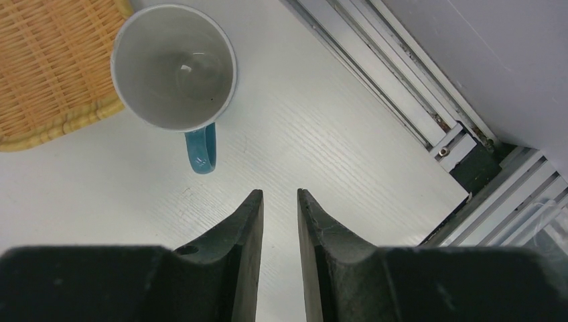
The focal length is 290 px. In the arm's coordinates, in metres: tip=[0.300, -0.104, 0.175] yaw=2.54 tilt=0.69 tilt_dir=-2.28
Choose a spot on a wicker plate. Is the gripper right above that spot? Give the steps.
Wicker plate: at (57, 95)
Going straight down, the gripper lands at: (267, 147)
Error right in the picture: about -0.197 m
Error up in the picture: about 0.053 m
Picture right, in the arm's axes = (cos(yaw), sin(yaw)) = (cos(2.54), sin(2.54)) = (-0.824, 0.566)
Picture up, in the arm's axes = (-sin(yaw), cos(yaw)) = (-0.566, -0.824)
Move = error right * picture right + error up * picture up = -0.197 * (-0.824, 0.566) + 0.053 * (-0.566, -0.824) = (0.132, -0.155) m
New position = tip + move = (0.300, -0.104) + (0.132, -0.155) = (0.432, -0.259) m
Length of the move = sqrt(0.132^2 + (-0.155)^2) = 0.204 m
Lined up (within 0.02 m)? 0.204 >= 0.02, so no
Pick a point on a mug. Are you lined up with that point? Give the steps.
Mug: at (172, 58)
Going straight down, the gripper lands at: (267, 147)
Error right in the picture: about -0.087 m
Error up in the picture: about 0.086 m
Picture right, in the arm's axes = (cos(yaw), sin(yaw)) = (cos(2.54), sin(2.54)) = (-0.824, 0.566)
Picture up, in the arm's axes = (-sin(yaw), cos(yaw)) = (-0.566, -0.824)
Move = error right * picture right + error up * picture up = -0.087 * (-0.824, 0.566) + 0.086 * (-0.566, -0.824) = (0.023, -0.120) m
New position = tip + move = (0.300, -0.104) + (0.023, -0.120) = (0.323, -0.224) m
Length of the move = sqrt(0.023^2 + (-0.120)^2) = 0.122 m
Lined up (within 0.02 m)? 0.122 >= 0.02, so no
